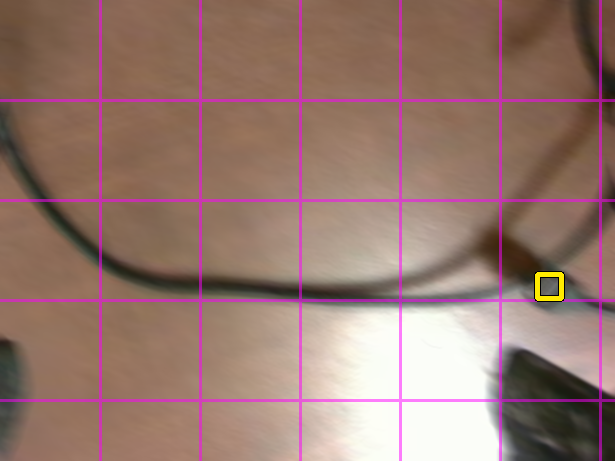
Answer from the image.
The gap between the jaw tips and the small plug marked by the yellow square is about 0.214m.
